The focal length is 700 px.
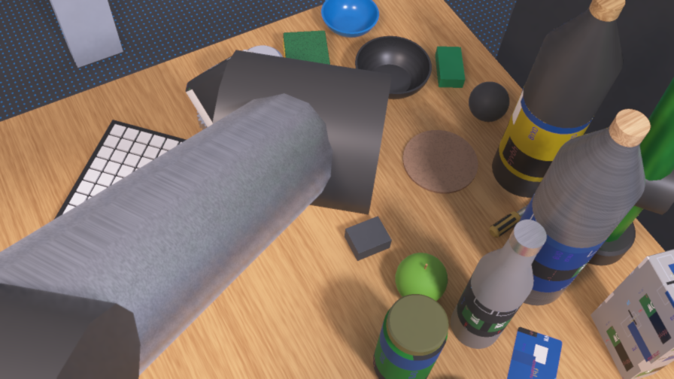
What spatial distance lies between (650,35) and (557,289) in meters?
0.559

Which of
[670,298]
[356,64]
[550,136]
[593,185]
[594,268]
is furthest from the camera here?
[356,64]

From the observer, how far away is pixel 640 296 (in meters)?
0.740

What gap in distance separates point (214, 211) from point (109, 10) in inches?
77.20

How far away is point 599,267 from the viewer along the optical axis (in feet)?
2.908

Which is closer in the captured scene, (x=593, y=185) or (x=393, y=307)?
(x=593, y=185)

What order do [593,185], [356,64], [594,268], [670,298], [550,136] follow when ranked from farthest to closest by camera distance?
[356,64], [594,268], [550,136], [670,298], [593,185]

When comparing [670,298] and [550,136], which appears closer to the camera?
[670,298]

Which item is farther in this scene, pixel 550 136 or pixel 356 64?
pixel 356 64

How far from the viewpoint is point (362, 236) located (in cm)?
86.7

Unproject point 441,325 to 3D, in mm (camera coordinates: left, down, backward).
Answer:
(-104, 135, -692)

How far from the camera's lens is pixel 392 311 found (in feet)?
2.289

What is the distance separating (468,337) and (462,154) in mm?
272

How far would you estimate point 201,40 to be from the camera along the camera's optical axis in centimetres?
230.4

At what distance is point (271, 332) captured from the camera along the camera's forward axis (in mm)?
820

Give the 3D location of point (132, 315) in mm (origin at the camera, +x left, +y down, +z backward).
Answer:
(76, 47, -259)

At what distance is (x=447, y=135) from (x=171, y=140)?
1.242ft

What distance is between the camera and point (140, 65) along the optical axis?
223.7cm

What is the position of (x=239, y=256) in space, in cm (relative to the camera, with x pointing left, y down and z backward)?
(4.8, 3.3, -34.4)

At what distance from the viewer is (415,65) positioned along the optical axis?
3.386 feet

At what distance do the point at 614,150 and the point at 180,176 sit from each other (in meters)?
0.439

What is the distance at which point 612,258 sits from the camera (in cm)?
86.6

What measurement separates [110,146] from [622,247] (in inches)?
26.31
